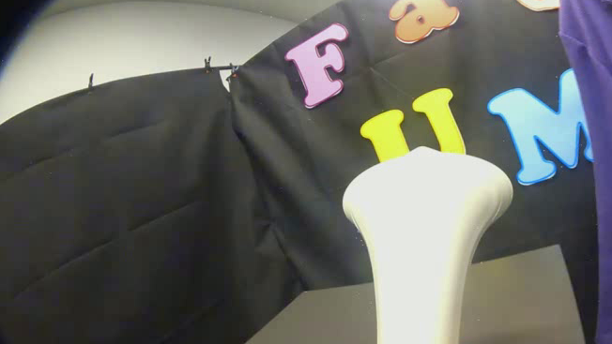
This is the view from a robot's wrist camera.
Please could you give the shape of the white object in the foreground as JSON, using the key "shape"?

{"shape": "narrow stem flaring to a wide, rounded top"}

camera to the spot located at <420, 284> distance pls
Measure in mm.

About 101 mm.

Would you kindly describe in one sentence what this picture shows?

A smooth white object with a wide, flared top stands in front of a black curtain decorated with large colourful letters, with a grey surface below and purple material at the right edge.

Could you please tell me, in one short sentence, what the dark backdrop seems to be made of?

It seems to be made of black fabric.

